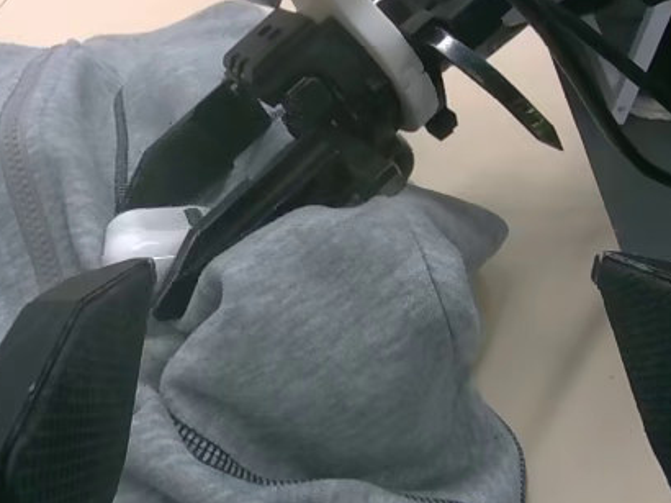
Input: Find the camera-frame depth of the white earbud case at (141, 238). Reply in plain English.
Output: Its depth is about 8.4 in.
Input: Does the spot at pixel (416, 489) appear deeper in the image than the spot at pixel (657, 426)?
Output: yes
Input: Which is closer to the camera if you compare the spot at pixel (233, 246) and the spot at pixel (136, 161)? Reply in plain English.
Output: That would be the spot at pixel (233, 246).
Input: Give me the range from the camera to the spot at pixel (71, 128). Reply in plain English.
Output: Its depth is about 10.2 in.
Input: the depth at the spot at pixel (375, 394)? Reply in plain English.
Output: Approximately 7.0 in.
